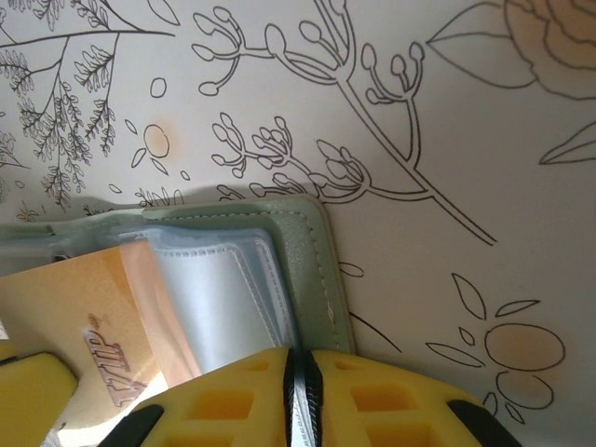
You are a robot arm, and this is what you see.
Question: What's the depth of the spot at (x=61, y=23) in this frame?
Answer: 95 millimeters.

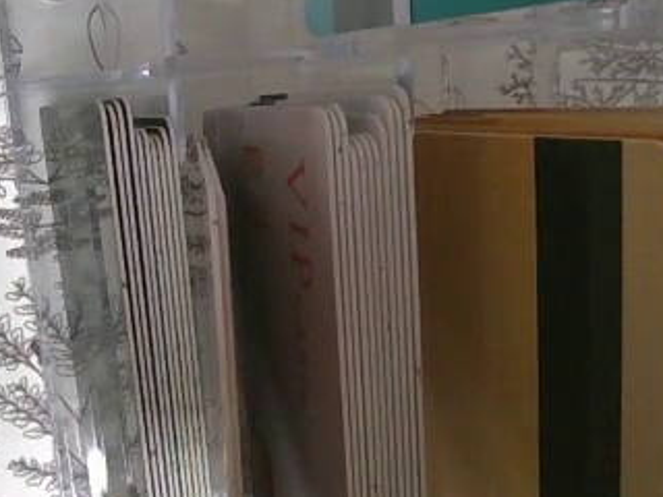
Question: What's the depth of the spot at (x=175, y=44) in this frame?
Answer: 155 millimeters.

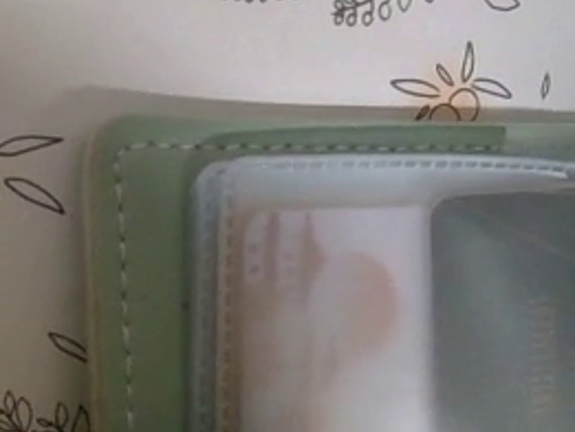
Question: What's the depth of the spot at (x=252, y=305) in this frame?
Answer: 98 millimeters.

